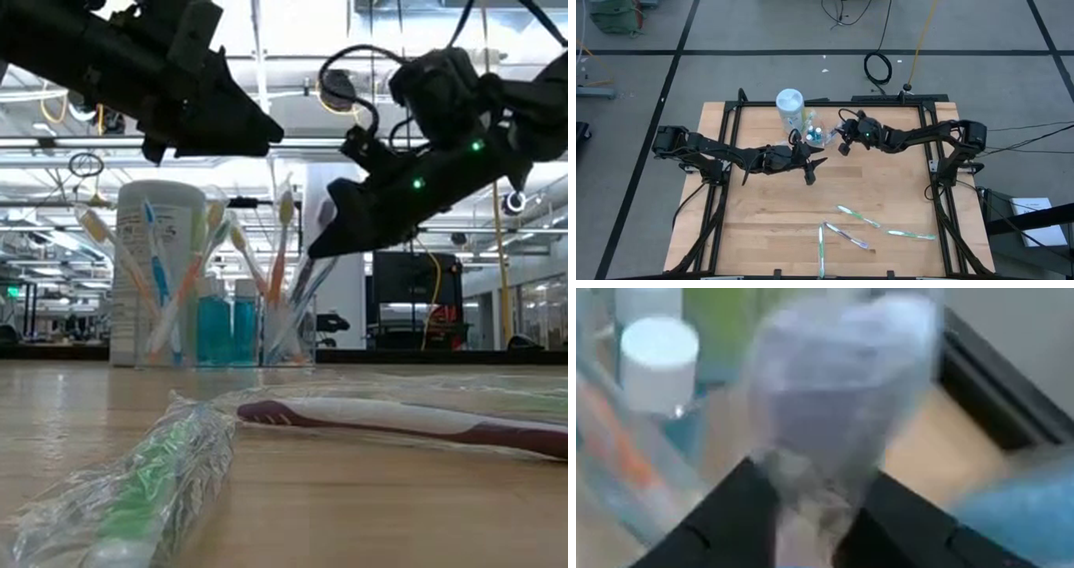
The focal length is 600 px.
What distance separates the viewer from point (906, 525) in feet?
0.256

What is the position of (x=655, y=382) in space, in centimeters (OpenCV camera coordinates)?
(-4.7, -1.3, 15.9)

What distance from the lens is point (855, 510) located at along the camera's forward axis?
8.8 centimetres

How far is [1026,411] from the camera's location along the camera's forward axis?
31.3 centimetres

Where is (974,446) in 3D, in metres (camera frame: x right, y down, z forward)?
(0.072, 0.008, 0.310)

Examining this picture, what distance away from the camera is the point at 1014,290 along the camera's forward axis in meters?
2.033

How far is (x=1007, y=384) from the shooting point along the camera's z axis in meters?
0.323

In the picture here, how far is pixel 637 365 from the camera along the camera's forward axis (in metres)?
0.157

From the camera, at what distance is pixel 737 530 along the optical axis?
0.073 m

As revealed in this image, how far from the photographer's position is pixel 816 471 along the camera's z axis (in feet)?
0.286

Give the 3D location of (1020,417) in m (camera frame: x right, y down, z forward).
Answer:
(0.095, -0.006, 0.310)

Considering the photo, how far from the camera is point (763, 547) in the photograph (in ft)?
0.236
